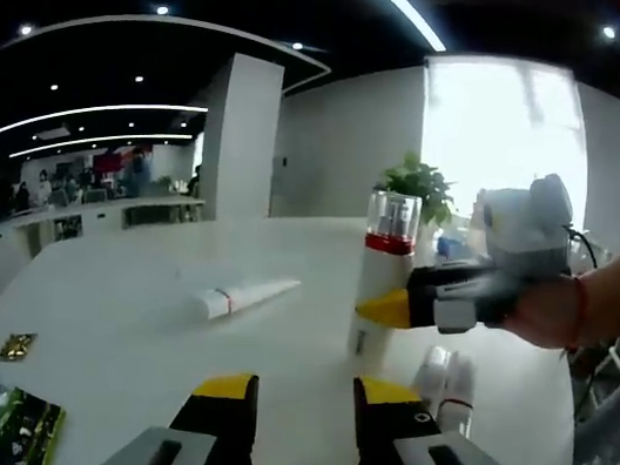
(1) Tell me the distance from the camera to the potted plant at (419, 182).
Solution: ~94.5 cm.
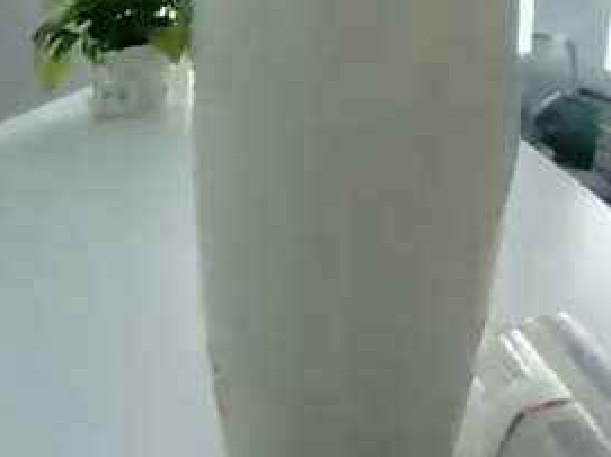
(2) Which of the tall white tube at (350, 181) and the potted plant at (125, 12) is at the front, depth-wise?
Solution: The tall white tube.
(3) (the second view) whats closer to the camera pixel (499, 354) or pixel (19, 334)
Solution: Pixel (499, 354).
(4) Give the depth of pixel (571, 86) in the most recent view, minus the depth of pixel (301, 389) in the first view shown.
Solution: 140.3 cm.
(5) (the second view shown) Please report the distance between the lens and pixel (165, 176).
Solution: ~43.6 cm.
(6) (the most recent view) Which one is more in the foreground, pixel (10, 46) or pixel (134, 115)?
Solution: Pixel (134, 115).
